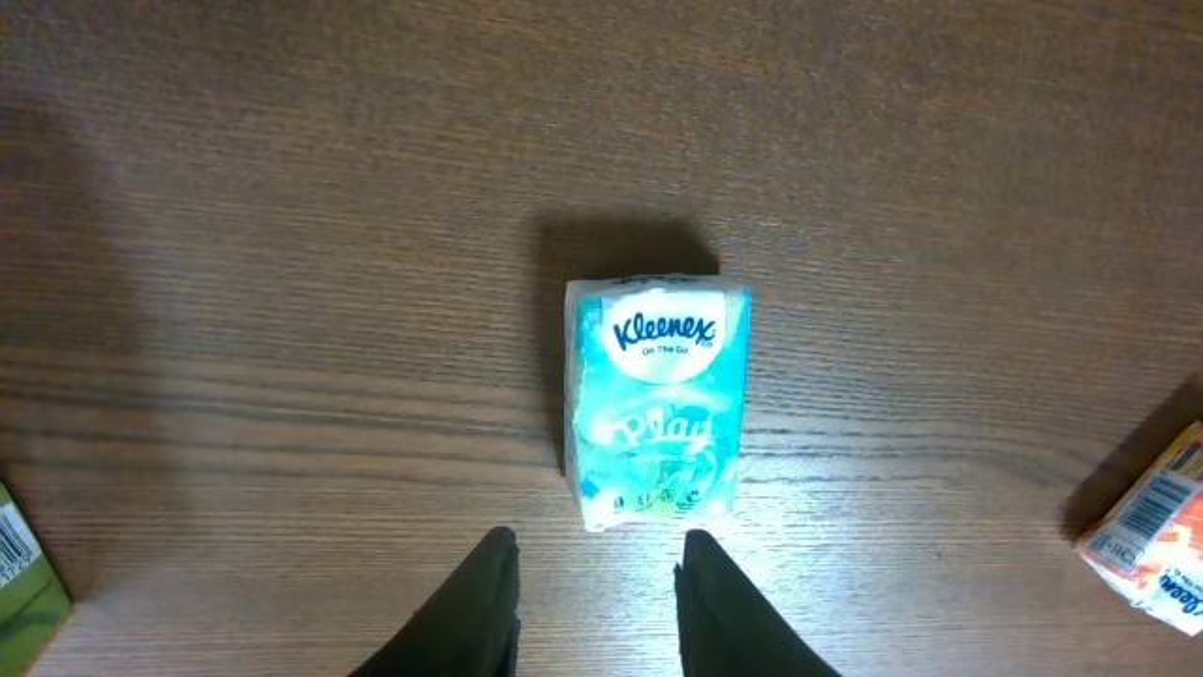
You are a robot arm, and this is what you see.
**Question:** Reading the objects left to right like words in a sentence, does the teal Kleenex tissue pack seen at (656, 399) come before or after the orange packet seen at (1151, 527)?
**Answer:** before

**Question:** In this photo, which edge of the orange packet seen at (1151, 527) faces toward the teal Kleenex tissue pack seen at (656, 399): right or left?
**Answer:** left

